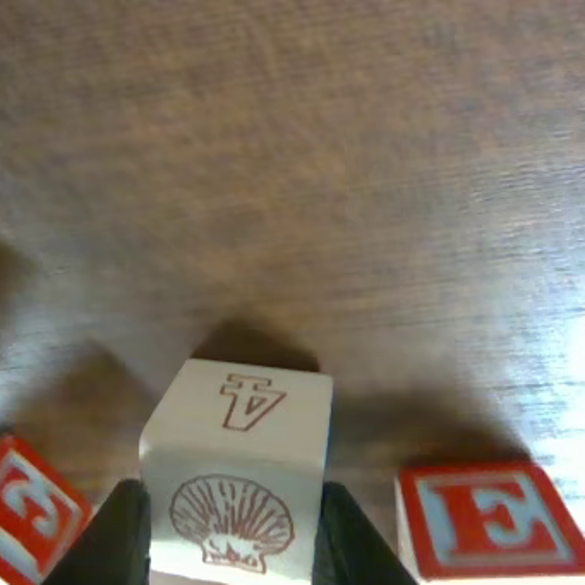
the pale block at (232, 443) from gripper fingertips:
14 mm.
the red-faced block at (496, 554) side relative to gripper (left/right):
Right.
